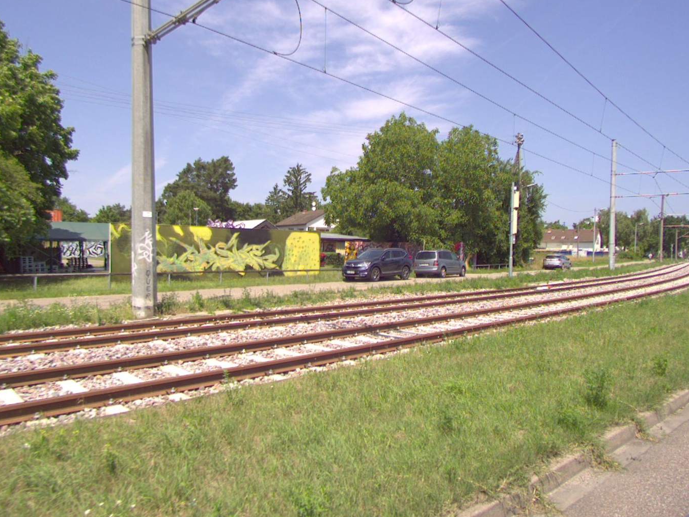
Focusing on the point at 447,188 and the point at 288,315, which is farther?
the point at 447,188

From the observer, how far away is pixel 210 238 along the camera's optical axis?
29.5 metres

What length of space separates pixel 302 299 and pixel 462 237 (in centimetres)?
3678

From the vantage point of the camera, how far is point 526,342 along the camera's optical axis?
6982mm

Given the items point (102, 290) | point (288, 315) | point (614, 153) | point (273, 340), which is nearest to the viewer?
point (273, 340)

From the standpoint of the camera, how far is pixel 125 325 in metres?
9.53

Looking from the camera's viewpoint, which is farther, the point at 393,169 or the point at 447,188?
the point at 447,188

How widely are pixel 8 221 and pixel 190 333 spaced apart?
11224 millimetres

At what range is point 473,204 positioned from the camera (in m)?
45.0

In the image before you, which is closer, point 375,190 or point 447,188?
point 375,190

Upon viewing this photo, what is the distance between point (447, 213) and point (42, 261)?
106ft

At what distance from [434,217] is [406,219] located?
3.17 metres

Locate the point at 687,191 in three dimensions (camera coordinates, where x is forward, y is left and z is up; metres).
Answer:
(38.84, -24.65, 4.64)

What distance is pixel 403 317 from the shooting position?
11.8m

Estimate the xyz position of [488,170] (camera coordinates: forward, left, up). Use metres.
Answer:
(44.87, -12.27, 7.29)

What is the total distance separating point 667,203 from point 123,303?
299 feet

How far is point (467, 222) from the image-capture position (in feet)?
144

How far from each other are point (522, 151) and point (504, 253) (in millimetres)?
8931

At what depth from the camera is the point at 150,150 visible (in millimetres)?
10892

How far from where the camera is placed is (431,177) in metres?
48.0

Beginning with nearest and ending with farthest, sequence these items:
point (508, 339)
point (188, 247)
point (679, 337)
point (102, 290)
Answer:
point (508, 339), point (679, 337), point (102, 290), point (188, 247)

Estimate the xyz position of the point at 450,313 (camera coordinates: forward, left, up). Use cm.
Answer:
(1203, -246, -123)

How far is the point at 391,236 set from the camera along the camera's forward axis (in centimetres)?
5006
